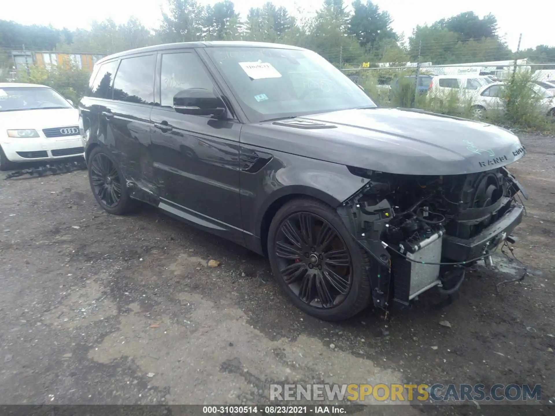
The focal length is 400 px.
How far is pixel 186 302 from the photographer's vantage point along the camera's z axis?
3.15m

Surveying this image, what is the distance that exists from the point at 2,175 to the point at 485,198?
7974 mm

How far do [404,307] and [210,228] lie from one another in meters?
1.79

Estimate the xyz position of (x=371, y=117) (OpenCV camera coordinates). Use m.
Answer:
(0.75, -0.72, 3.18)

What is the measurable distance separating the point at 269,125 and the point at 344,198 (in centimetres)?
89

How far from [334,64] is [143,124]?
13953 millimetres

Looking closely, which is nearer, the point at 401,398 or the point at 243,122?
the point at 401,398

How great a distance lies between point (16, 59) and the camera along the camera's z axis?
1798 centimetres

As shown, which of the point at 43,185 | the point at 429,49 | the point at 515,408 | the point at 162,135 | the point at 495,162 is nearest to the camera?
the point at 515,408

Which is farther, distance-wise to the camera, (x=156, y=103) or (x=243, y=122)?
(x=156, y=103)

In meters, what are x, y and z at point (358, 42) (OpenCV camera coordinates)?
(7.73, -15.85, 38.41)

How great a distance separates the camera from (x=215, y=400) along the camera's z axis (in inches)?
86.2

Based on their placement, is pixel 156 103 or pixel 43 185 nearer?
pixel 156 103

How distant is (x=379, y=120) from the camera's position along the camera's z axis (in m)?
3.05

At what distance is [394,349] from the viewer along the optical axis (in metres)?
2.58

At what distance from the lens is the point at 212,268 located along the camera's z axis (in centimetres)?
367

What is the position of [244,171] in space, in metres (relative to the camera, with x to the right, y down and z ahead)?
(-0.25, -0.28, 3.01)

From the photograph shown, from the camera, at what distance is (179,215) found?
12.5 feet

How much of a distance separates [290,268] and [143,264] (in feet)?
5.26

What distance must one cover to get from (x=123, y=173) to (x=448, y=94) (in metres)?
9.61

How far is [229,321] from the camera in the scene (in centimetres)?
288

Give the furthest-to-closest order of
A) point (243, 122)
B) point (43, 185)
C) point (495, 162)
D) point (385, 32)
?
point (385, 32), point (43, 185), point (243, 122), point (495, 162)

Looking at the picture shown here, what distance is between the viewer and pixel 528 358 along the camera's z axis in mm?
2457
